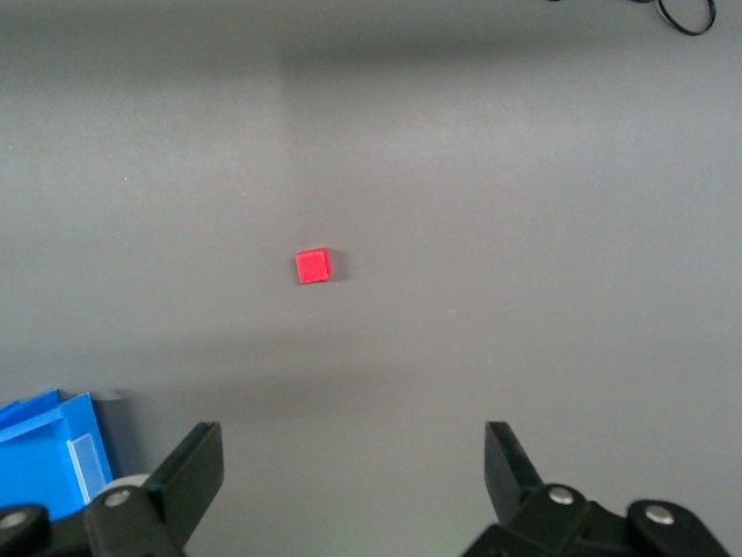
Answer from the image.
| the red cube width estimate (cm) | 4 |
